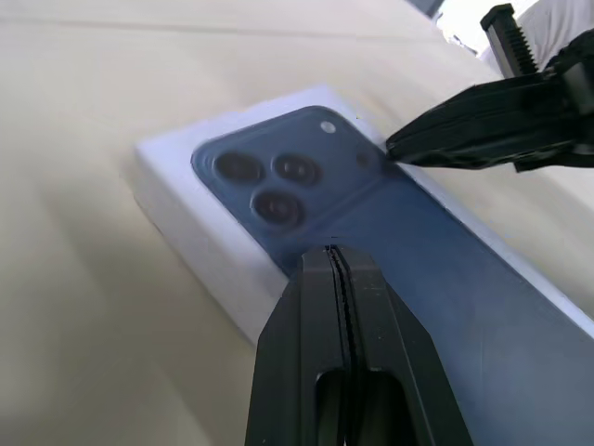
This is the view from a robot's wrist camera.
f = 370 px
Measured in 3D, the distance from the spot at (31, 212) to the spot at (18, 363) is 0.045 meters.
Measured from the camera, the spot at (18, 363) is 0.082 meters away.
The distance from the spot at (196, 308) to the spot at (363, 130) is 0.108 meters.
The depth of the spot at (31, 212) is 0.105 meters.
The distance between the lens and the spot at (548, 226) is 0.264 meters.
